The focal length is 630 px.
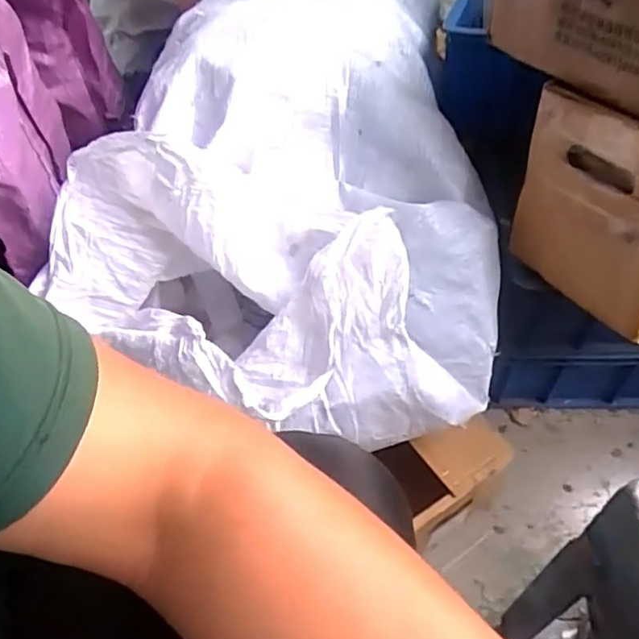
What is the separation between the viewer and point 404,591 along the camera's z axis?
28.9cm

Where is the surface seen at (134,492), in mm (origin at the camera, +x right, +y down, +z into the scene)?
(-80, 74, 272)

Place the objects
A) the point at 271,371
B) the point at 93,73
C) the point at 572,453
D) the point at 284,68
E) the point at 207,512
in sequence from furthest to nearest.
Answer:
1. the point at 93,73
2. the point at 572,453
3. the point at 284,68
4. the point at 271,371
5. the point at 207,512

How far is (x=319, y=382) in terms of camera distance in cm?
54.0

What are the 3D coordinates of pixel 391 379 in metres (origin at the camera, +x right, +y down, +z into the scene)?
(0.068, 0.056, 0.605)

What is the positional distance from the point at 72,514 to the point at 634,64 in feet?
1.801

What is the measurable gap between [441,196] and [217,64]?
0.302 m

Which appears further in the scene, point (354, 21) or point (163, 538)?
point (354, 21)

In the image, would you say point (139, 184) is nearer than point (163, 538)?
No

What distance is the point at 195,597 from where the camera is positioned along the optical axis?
0.281 meters

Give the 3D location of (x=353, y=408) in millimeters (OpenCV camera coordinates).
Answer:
(33, 86, 616)

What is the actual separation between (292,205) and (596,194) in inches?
12.08

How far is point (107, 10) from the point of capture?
4.261 ft

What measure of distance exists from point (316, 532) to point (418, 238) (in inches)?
17.29

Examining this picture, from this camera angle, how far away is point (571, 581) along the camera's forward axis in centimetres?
49.0

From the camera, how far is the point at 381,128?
2.301 feet

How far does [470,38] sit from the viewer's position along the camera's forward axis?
0.767 meters

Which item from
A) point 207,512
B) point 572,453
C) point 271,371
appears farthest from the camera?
point 572,453

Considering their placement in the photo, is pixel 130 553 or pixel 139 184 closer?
pixel 130 553

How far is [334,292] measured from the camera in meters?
0.632

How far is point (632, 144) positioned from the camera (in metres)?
0.549

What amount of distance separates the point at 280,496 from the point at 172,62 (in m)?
0.599

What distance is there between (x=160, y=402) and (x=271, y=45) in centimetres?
55.5
